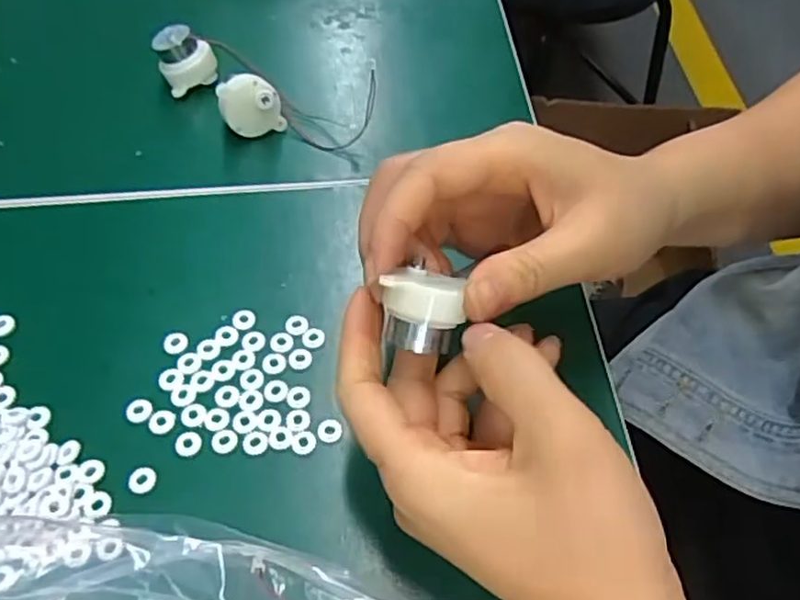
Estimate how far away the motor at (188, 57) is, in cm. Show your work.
Endpoints: (171, 24), (199, 87)
Physical size ≈ 4.1 cm
Apparent size = √((199 − 171)² + (87 − 24)²) = 69 px
Focal length ≈ 690 px
Depth = focal length × physical size / apparent size = 690 × 4.1 / 69 = 41.0 cm
